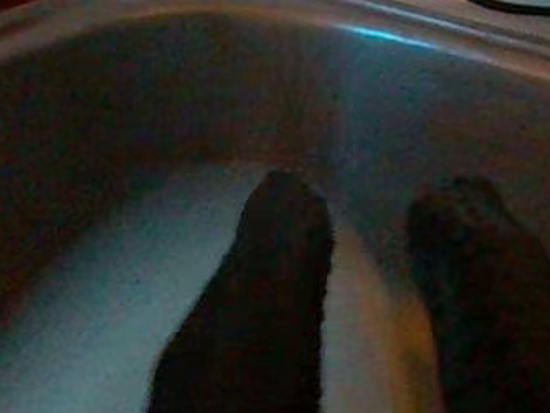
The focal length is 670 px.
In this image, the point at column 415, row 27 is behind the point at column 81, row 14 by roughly 1.8 inches.
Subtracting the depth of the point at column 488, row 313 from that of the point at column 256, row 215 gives 0.9 inches.
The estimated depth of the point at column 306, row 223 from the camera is 3.5 inches.
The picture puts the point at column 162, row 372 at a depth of 2.7 inches.
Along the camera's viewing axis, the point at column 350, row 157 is 14.3 inches out.
